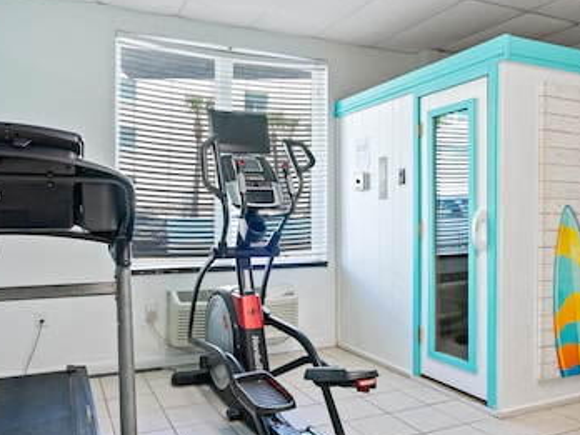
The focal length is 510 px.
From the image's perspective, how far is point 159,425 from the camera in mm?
2890

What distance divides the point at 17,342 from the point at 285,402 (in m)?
2.25

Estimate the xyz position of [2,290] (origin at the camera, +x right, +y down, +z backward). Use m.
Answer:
(-0.85, 0.22, -1.45)

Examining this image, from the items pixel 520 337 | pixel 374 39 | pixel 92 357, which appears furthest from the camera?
pixel 374 39

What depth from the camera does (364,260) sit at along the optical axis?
4424 millimetres

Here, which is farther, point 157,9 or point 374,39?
point 374,39

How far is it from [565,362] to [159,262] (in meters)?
3.01

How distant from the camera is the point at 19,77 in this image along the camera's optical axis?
368cm

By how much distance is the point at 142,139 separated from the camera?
161 inches

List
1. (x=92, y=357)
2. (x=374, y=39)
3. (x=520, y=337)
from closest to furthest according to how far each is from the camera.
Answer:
(x=520, y=337) < (x=92, y=357) < (x=374, y=39)

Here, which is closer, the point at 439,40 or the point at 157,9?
the point at 157,9

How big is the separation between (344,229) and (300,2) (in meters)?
1.92

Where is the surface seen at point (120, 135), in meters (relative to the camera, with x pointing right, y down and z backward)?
(-1.34, -0.63, -4.02)

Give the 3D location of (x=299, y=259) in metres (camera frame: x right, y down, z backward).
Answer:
(0.08, 0.39, -4.67)

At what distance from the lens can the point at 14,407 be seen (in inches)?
94.8

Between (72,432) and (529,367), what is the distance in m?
2.66

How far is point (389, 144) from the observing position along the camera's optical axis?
4.13 metres

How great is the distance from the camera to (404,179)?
3.97m

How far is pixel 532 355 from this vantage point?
3.20 m

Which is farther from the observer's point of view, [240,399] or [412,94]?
[412,94]

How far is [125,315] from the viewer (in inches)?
64.2

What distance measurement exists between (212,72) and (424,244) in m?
2.26

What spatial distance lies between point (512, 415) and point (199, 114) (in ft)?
10.5
